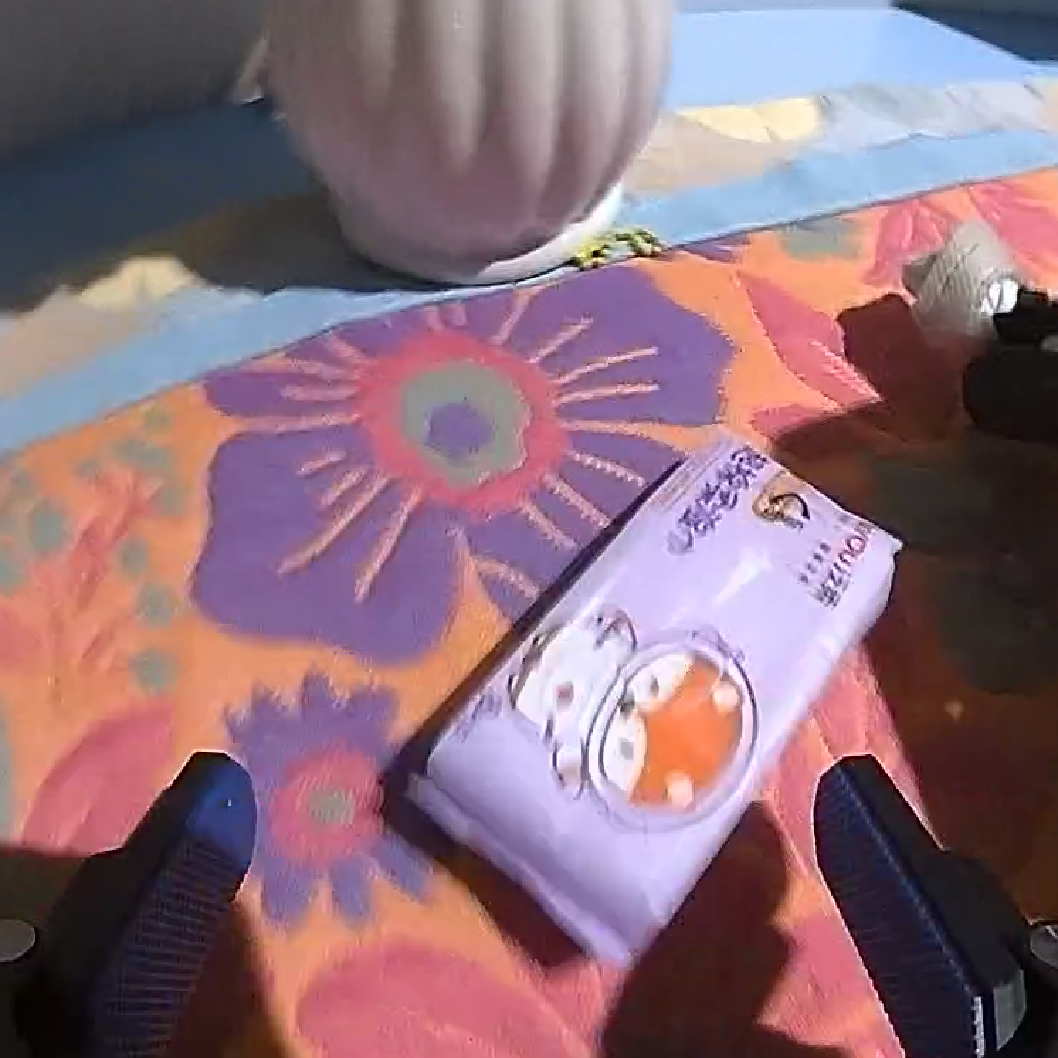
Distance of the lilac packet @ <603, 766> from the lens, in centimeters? I'd estimate 11.4 centimeters.
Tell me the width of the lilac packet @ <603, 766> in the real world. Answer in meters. My estimate is 0.039 meters.
